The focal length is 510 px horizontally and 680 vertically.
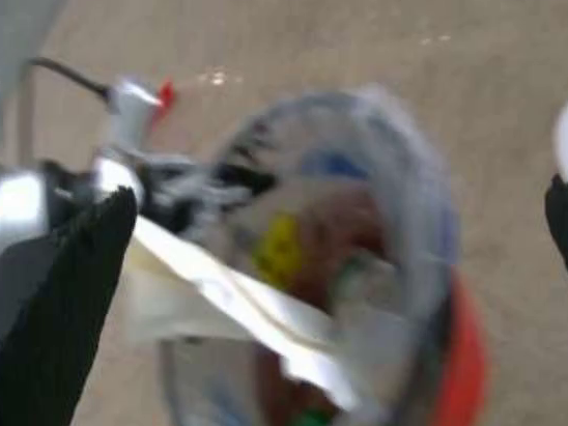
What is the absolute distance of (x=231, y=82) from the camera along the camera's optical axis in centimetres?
109.2

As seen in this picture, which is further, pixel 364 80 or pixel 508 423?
pixel 364 80

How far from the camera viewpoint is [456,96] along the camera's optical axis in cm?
80.4

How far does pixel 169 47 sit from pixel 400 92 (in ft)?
2.156

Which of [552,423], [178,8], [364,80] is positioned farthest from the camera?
[178,8]

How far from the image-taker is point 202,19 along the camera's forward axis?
1262 millimetres

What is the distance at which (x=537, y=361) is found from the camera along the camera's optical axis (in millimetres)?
583

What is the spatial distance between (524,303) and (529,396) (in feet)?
0.294

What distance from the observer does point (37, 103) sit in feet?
4.839

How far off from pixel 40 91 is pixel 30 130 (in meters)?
0.122

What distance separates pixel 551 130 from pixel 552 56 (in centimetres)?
10.9

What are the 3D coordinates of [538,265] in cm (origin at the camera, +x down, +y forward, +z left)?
(5.1, 63.0, -32.4)

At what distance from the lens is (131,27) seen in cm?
141.5

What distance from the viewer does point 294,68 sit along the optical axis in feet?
3.340

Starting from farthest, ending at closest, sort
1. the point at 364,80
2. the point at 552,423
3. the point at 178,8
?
the point at 178,8, the point at 364,80, the point at 552,423

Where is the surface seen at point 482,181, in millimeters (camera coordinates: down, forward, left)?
(-33, 717, -287)

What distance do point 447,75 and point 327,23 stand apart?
0.299 meters

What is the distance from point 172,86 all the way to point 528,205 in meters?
0.811

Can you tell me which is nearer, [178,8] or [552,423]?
[552,423]

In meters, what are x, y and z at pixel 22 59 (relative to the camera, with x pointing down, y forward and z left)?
(-0.374, 1.666, 0.846)

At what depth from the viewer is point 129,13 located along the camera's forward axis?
1459mm

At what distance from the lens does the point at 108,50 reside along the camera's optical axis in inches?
55.96
